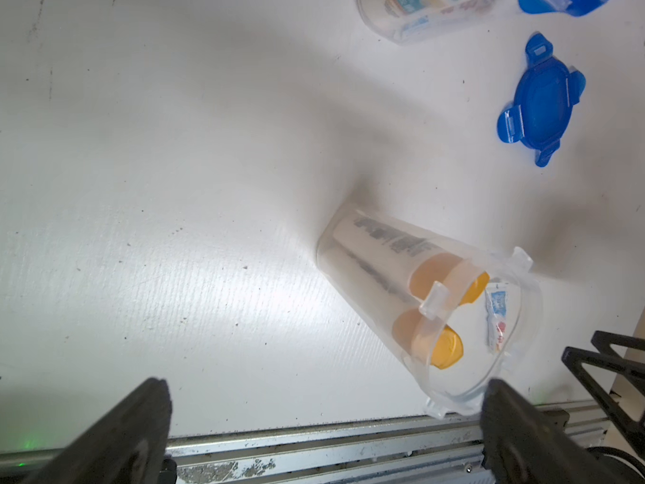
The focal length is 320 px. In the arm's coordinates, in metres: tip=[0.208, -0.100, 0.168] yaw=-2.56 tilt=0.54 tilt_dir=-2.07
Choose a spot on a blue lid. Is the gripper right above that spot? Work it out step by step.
Blue lid: at (550, 87)
Spot straight below the gripper: (225, 245)
Error right in the image ≈ 0.333 m
Error up in the image ≈ 0.115 m
Image right, in the arm's axes = (cos(yaw), sin(yaw)) = (cos(-2.56), sin(-2.56)) = (-0.836, -0.549)
Image up, in the arm's axes = (-sin(yaw), cos(yaw)) = (0.549, -0.836)
Move = error right × image right + error up × image up = 0.333 × (-0.836, -0.549) + 0.115 × (0.549, -0.836) = (-0.215, -0.279) m
Target = tip + move = (0.208, -0.100) + (-0.215, -0.279) = (-0.007, -0.379) m
Distance to move = √((-0.215)² + (-0.279)²) = 0.352 m
Lined up (within 0.02 m)? 0.352 ≥ 0.02, so no
